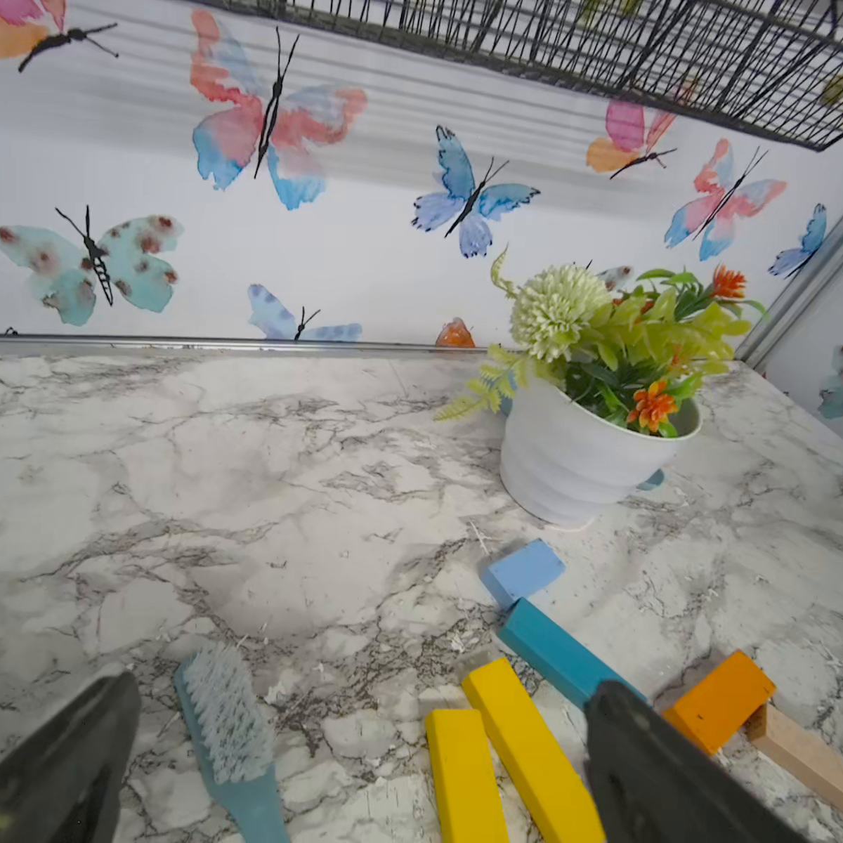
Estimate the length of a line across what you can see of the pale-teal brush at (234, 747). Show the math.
Actual span ≈ 4.0 cm
Endpoints: (196, 759), (275, 735)
Span in pixels = √((275 − 196)² + (759 − 735)²) = 83 px
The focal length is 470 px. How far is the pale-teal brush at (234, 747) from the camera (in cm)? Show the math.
Distance from the camera = focal length × actual span / span in pixels = 470 × 4.0 / 83 = 22.7 cm
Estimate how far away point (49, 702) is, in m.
0.245
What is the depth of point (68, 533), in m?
0.311
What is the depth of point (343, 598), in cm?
32.1
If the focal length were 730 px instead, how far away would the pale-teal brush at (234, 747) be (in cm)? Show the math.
Distance from the camera = focal length × actual span / span in pixels = 730 × 4.0 / 83 = 35.2 cm
